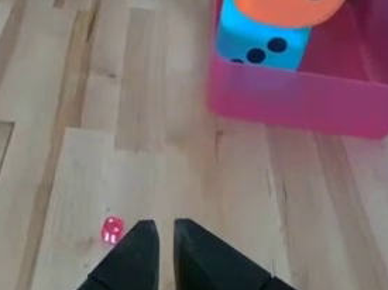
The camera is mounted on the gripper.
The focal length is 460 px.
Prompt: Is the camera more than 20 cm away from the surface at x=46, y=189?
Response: yes

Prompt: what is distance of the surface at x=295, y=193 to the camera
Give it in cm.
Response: Estimated at 38.5 cm.

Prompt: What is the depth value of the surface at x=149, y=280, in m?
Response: It's 0.072 m away.

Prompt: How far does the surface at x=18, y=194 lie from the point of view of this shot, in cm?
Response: The camera is 33.3 cm from the surface at x=18, y=194.

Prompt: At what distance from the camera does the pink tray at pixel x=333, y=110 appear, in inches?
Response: Maybe 16.3 in.

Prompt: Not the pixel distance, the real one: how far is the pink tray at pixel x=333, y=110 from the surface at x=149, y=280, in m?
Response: Around 0.368 m.

